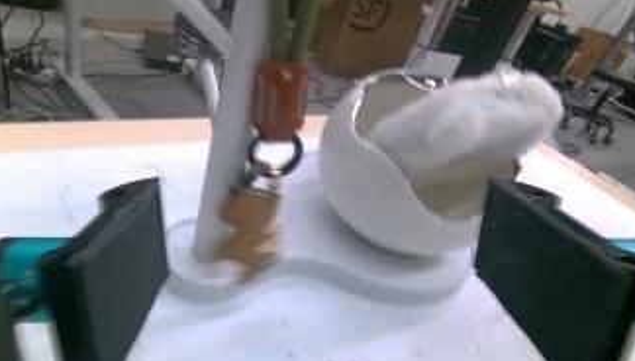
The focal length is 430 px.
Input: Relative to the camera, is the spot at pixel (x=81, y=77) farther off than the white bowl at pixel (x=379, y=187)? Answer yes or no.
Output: yes
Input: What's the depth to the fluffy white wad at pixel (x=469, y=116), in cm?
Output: That's 22.8 cm.
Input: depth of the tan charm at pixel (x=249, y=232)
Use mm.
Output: It's 211 mm away.
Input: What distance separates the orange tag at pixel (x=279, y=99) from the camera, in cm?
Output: Roughly 17.7 cm from the viewpoint.
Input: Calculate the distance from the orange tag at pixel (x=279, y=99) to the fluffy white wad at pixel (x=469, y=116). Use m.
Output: I get 0.106 m.
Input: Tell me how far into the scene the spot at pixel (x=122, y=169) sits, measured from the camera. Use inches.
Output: The spot at pixel (x=122, y=169) sits about 12.1 in away.
